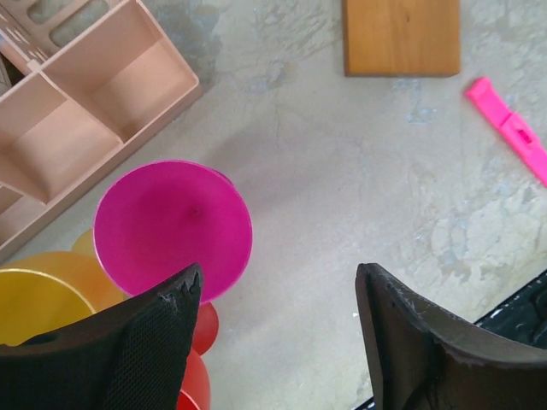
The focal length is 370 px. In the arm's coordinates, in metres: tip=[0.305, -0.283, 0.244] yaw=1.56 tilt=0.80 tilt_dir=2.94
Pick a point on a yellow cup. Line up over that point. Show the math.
Yellow cup: pixel (32, 296)
Going straight down, the gripper lands at: (254, 222)
Error right in the image ≈ -0.158 m
Error up in the image ≈ -0.042 m
Image right, in the arm's axes = (cos(yaw), sin(yaw)) = (cos(1.56), sin(1.56)) = (0.011, 1.000)
Image up, in the arm's axes = (-sin(yaw), cos(yaw)) = (-1.000, 0.011)
Move = error right * image right + error up * image up = -0.158 * (0.011, 1.000) + (-0.042) * (-1.000, 0.011) = (0.040, -0.158) m
New position = tip + move = (0.305, -0.283) + (0.040, -0.158) = (0.345, -0.441) m
Distance to move = sqrt(0.040^2 + (-0.158)^2) = 0.163 m
Lined up already (within 0.02 m)? 0.163 >= 0.02, so no
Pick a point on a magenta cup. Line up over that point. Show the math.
Magenta cup: pixel (173, 217)
Going straight down, the gripper lands at: (254, 222)
Error right in the image ≈ -0.066 m
Error up in the image ≈ 0.011 m
Image right, in the arm's axes = (cos(yaw), sin(yaw)) = (cos(1.56), sin(1.56)) = (0.011, 1.000)
Image up, in the arm's axes = (-sin(yaw), cos(yaw)) = (-1.000, 0.011)
Move = error right * image right + error up * image up = -0.066 * (0.011, 1.000) + 0.011 * (-1.000, 0.011) = (-0.012, -0.066) m
New position = tip + move = (0.305, -0.283) + (-0.012, -0.066) = (0.293, -0.349) m
Distance to move = sqrt((-0.012)^2 + (-0.066)^2) = 0.067 m
Lined up already (within 0.02 m)? 0.067 >= 0.02, so no
